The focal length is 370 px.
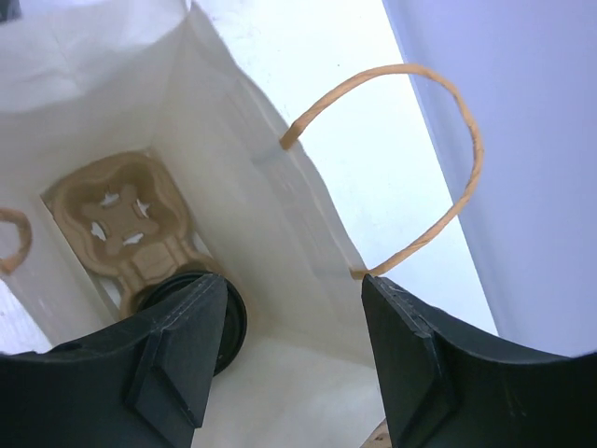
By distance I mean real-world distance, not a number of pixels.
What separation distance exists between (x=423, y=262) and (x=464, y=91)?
0.874 feet

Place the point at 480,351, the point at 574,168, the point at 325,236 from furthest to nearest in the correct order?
1. the point at 574,168
2. the point at 325,236
3. the point at 480,351

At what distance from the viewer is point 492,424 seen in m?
0.058

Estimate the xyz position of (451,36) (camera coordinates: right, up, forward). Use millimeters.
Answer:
(230, 277, 542)

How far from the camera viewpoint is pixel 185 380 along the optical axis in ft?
0.336

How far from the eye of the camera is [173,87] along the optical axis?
22.3 cm

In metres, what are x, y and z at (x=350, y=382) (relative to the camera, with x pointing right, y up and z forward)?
(0.030, -0.089, 0.205)

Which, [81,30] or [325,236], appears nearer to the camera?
[81,30]

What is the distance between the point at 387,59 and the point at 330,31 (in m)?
0.105

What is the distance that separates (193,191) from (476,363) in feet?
0.995

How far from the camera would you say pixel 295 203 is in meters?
0.203

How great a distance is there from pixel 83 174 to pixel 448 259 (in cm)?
51.0

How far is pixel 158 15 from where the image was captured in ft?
0.528

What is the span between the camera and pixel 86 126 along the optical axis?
0.727 ft

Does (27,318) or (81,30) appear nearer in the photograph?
(81,30)

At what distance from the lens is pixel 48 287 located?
1.141ft

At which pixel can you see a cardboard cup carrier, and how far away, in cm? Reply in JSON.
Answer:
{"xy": [117, 219], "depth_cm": 38.0}

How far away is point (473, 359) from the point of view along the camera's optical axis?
0.063 metres
